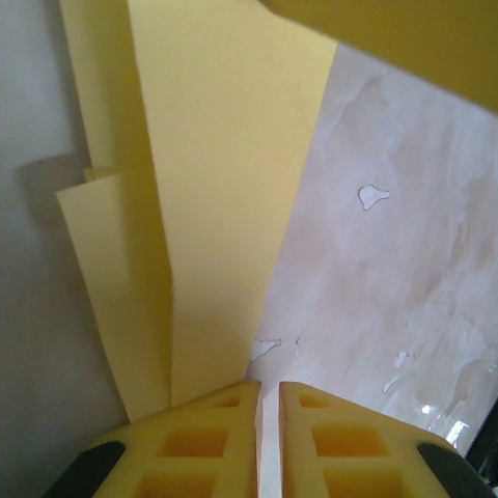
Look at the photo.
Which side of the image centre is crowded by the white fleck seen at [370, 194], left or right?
Right.
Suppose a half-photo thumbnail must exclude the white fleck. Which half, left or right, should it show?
Left.
